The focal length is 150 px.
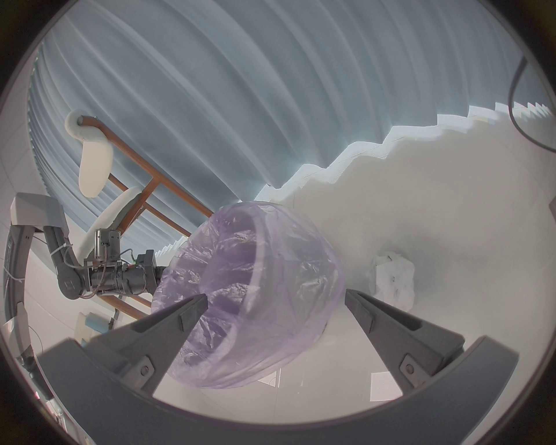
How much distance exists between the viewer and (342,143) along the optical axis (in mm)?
493

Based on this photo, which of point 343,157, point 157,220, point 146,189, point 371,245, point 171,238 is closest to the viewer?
point 371,245

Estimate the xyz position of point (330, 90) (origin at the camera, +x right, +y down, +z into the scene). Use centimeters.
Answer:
(16.9, -42.5, 37.3)

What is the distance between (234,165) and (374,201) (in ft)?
1.762

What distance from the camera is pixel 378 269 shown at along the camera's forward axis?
17.9 centimetres

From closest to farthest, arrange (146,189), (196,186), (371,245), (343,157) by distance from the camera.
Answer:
(371,245), (146,189), (343,157), (196,186)

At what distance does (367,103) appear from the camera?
1.104 ft

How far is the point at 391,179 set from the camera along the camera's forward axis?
349 mm

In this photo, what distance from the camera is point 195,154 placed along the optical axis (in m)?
0.510

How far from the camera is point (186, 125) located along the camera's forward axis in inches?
17.69

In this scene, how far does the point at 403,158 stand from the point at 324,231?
346mm

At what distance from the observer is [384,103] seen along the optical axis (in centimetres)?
34.9

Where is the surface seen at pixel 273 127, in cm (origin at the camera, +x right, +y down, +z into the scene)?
(-1.6, -34.4, 48.9)

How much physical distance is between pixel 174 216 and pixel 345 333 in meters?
0.923

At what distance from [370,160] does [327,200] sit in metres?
0.217

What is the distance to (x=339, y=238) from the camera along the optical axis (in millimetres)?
354

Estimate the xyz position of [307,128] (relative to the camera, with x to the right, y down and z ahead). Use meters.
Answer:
(0.091, -0.292, 0.415)

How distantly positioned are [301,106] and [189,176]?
560mm

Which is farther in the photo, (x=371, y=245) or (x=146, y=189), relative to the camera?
(x=146, y=189)

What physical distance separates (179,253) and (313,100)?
0.530 m

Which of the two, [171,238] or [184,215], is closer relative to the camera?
[184,215]

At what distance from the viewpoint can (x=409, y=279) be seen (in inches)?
7.33

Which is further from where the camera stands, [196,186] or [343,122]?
[196,186]
